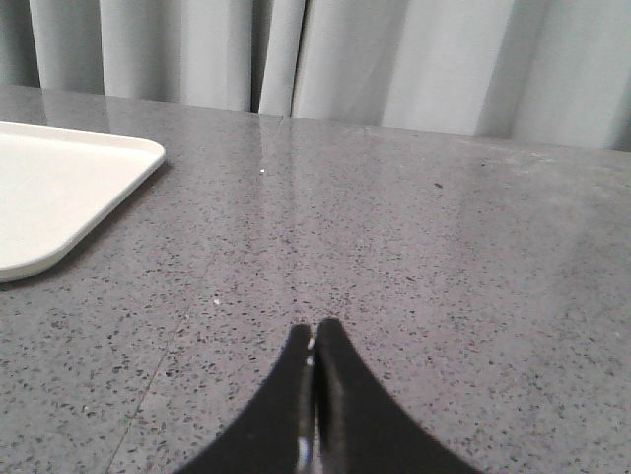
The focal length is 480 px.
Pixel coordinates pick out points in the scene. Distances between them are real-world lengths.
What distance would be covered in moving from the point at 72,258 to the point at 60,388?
103mm

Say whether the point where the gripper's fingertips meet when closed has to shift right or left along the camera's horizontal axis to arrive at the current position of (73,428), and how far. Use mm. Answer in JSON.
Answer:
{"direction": "left", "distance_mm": 92}

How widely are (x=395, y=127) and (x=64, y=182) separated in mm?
423

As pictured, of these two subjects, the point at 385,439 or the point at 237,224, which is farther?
the point at 237,224

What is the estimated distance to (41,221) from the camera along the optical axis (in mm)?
311

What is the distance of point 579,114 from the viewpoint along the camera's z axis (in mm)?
614

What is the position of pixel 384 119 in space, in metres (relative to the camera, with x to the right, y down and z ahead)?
(0.096, -0.142, 0.653)

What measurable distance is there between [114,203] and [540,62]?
0.535 metres

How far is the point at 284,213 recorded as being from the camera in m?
0.362

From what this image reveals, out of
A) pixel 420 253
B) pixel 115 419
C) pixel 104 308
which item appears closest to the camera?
pixel 115 419

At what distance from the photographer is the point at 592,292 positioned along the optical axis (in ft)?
0.997

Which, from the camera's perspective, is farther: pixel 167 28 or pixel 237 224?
pixel 167 28

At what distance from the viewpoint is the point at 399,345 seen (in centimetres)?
24.1

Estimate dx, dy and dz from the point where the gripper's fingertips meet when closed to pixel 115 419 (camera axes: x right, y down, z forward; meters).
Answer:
(-0.078, 0.042, 0.071)

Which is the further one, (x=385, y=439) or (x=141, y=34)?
(x=141, y=34)

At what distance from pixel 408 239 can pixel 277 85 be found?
1.106 feet

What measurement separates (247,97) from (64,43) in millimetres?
239

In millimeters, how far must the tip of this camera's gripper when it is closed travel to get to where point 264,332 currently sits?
128

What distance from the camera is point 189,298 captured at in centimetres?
25.8

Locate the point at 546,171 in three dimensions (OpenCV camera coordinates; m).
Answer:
(0.245, -0.057, 0.512)

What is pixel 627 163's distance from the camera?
0.567m

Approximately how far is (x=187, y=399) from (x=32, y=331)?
8.6cm

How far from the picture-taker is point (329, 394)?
8.2 cm

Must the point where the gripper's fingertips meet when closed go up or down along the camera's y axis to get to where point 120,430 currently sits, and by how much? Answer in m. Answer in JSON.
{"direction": "down", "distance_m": 0.044}

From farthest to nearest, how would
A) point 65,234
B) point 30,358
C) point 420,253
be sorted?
point 420,253 → point 65,234 → point 30,358

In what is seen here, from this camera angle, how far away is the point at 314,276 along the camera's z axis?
0.290m

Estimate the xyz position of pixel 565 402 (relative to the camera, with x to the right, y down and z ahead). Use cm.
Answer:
(11.2, 7.8, 21.7)
